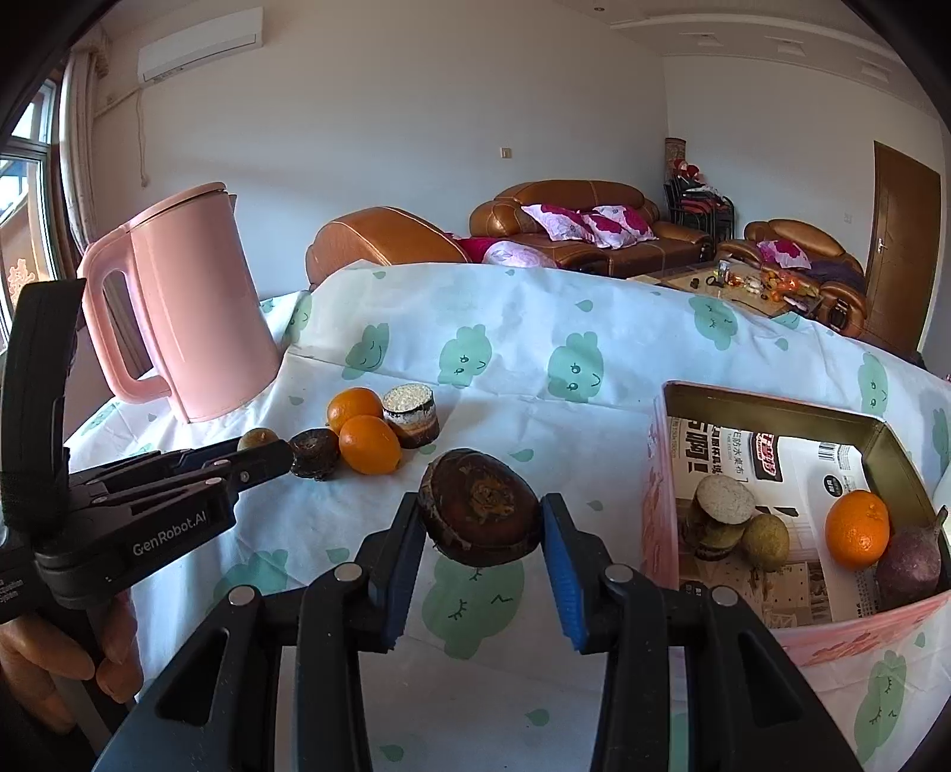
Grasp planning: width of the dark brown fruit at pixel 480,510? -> 0.034 m
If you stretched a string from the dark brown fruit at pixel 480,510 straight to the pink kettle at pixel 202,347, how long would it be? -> 0.309 m
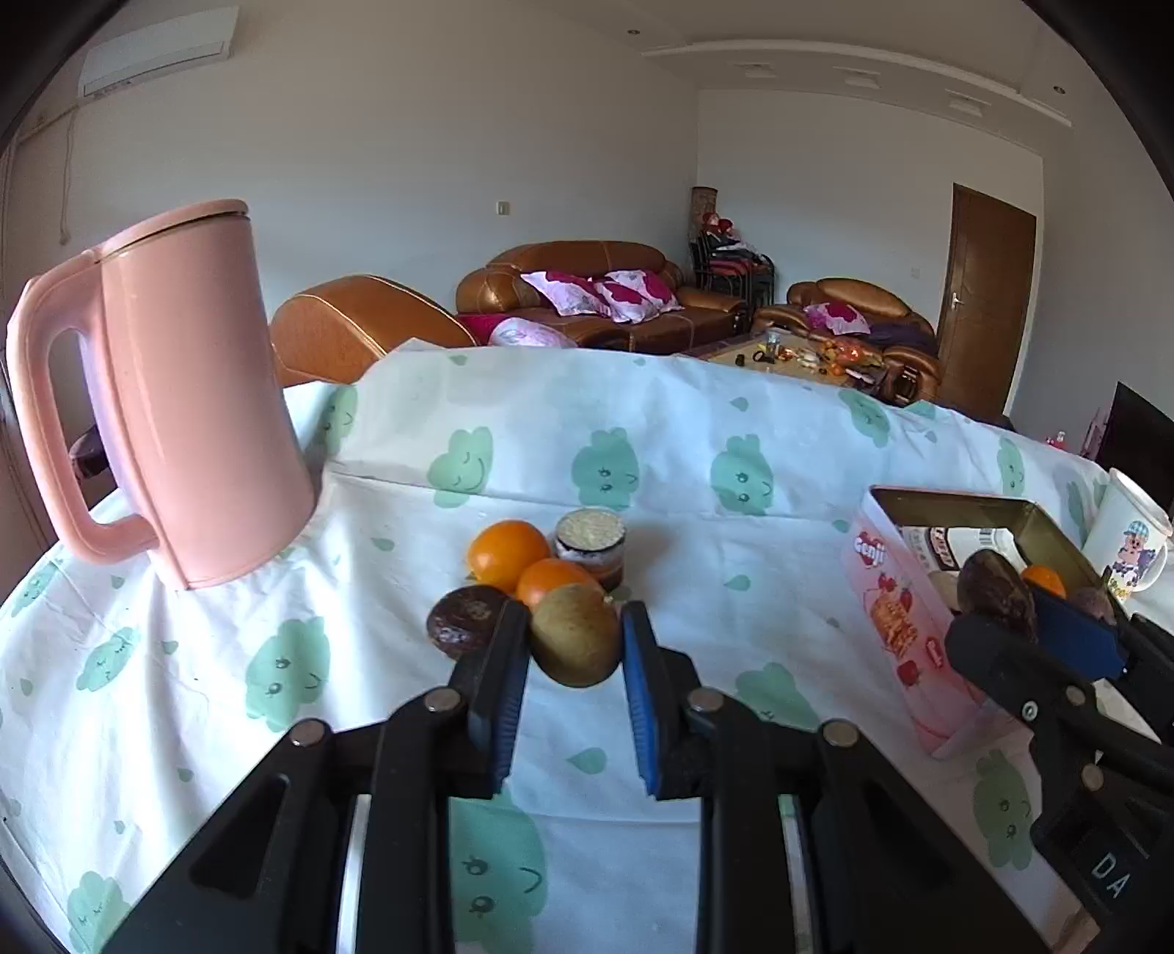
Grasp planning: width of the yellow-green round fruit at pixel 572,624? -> 0.022 m
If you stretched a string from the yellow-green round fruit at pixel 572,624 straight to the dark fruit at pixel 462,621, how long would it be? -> 0.084 m
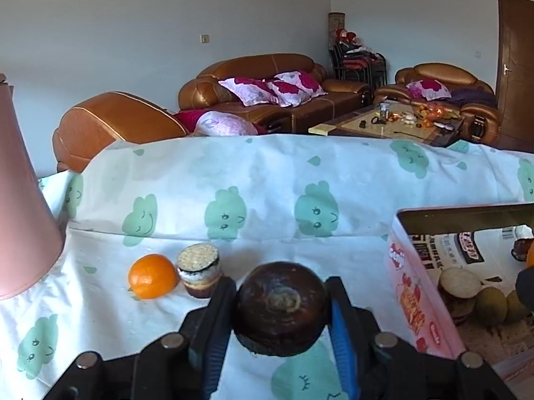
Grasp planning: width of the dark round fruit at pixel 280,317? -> 0.035 m
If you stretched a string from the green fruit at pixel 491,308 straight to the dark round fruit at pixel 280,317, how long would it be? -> 0.163 m
